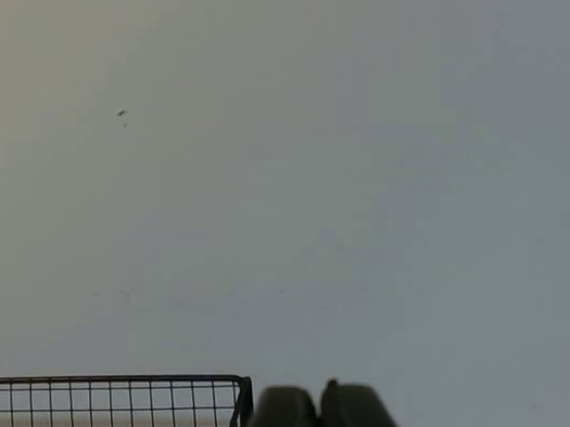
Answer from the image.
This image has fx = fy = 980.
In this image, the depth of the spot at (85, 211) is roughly 57.3cm.
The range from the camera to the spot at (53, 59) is 56.3cm.
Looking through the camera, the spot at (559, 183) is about 52.9cm away.
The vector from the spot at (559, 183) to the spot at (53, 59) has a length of 29.1cm.
